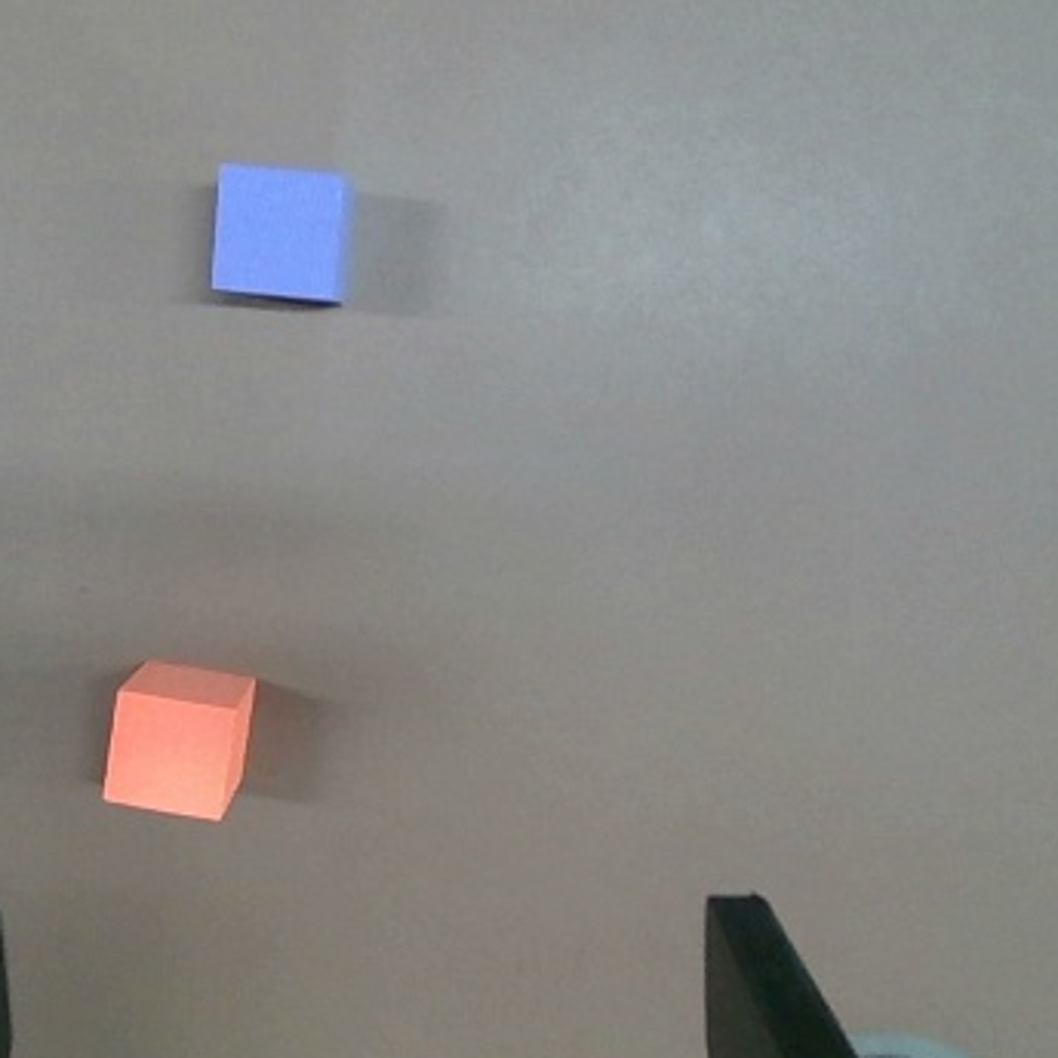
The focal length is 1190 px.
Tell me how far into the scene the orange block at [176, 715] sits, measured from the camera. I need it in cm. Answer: 60.7
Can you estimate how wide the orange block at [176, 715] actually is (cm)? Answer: 6.7
